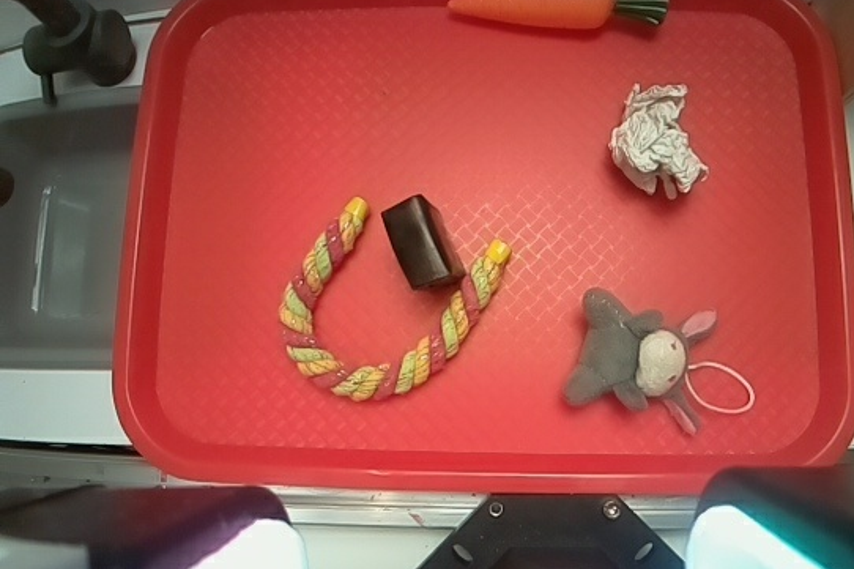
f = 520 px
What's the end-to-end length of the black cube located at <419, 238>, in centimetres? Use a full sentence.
At its longest, the black cube located at <419, 238> measures roughly 4.5 centimetres.
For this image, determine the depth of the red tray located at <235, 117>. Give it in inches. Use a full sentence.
Relative to the camera, the red tray located at <235, 117> sits at a depth of 11.8 inches.
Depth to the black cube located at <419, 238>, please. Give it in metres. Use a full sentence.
From where the picture was taken, the black cube located at <419, 238> is about 0.246 metres away.
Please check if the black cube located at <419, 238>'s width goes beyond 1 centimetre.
Yes
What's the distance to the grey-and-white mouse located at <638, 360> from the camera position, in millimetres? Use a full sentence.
From the viewpoint of this photo, the grey-and-white mouse located at <638, 360> is 252 millimetres away.
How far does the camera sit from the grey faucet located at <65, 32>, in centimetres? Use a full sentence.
The camera sees the grey faucet located at <65, 32> at a depth of 27.0 centimetres.
